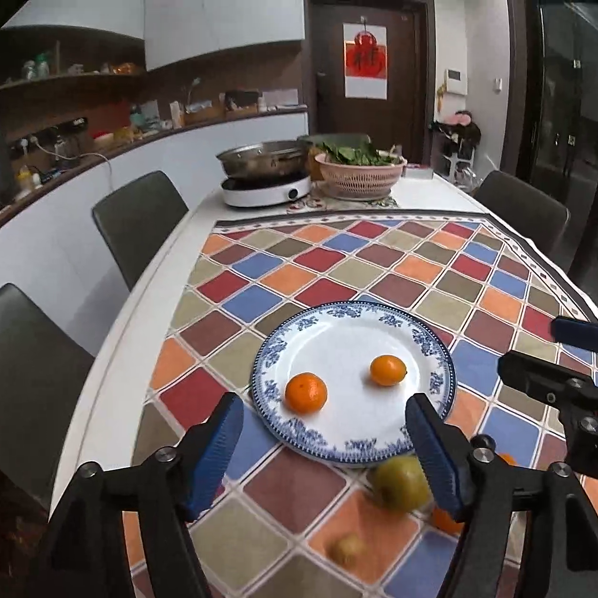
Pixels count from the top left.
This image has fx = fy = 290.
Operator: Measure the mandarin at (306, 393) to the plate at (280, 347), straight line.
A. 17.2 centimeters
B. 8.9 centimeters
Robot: B
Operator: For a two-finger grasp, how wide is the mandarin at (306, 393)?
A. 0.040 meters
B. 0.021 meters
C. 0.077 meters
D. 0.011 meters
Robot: A
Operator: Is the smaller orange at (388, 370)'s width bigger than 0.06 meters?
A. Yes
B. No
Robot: B
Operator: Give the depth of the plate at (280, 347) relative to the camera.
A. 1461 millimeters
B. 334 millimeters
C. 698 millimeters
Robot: B
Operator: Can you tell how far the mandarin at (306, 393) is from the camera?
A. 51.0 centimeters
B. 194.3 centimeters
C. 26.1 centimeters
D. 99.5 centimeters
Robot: C
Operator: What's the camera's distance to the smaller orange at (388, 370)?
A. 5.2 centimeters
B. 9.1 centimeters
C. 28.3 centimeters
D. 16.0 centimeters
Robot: C
